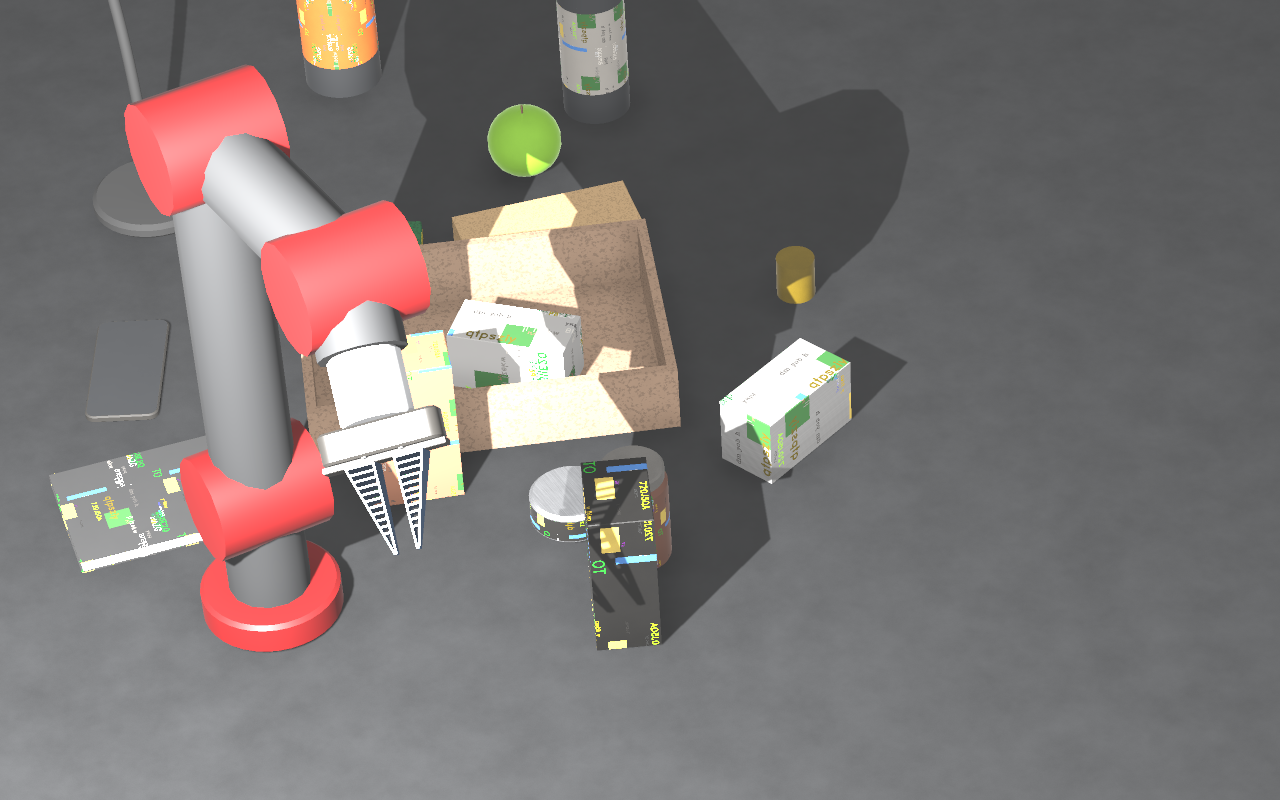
**The spot at (x=793, y=43) and the box at (x=621, y=553): which one is nearer to the camera?
A) the spot at (x=793, y=43) B) the box at (x=621, y=553)**
B

**The spot at (x=681, y=521) and the spot at (x=27, y=54): which one is nearer to the camera?
A) the spot at (x=27, y=54) B) the spot at (x=681, y=521)**
B

**What's the camera's distance to the can at (x=559, y=505)?
A) 4.01 metres B) 24.68 metres C) 7.35 metres D) 13.47 metres**
A

**Estimate, in the real 3D scene, the distance from the box at (x=621, y=553) to the can at (x=559, y=505).
A) 0.13 metres B) 0.08 metres C) 0.05 metres D) 0.21 metres**
D

**Looking at this photo, what's the depth of the cylinder at (x=795, y=274)?
A) 4.27 metres B) 2.10 metres**
A

